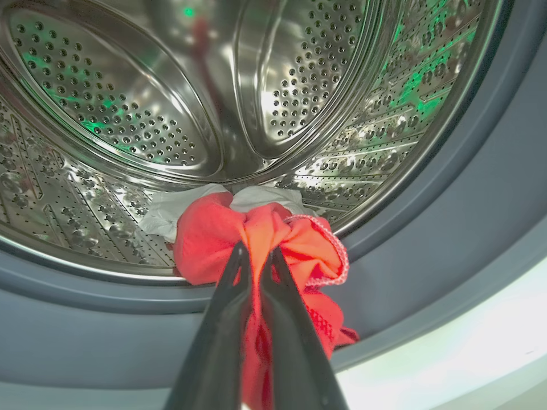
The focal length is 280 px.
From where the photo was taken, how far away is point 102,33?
1.065 ft

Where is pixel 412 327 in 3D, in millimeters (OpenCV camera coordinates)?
(73, 64, 144)

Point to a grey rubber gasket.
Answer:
[469,200]

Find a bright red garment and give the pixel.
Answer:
(210, 238)

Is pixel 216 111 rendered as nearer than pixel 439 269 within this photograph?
No

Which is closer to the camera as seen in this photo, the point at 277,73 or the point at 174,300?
the point at 174,300

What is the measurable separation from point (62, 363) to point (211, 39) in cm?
35.1

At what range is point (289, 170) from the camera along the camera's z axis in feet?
1.44

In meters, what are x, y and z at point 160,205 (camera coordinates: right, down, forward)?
(-0.144, 0.001, 0.351)

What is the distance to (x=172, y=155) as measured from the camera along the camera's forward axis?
1.368 ft

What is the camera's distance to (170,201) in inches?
14.14

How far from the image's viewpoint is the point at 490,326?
14.9 cm

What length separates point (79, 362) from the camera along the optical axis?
0.13 metres

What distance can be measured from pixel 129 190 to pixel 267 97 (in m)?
0.23

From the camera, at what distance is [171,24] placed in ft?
1.05

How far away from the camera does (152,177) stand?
41.7 cm

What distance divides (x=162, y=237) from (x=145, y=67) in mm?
216

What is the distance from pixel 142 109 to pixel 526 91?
0.39 m

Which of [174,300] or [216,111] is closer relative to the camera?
[174,300]
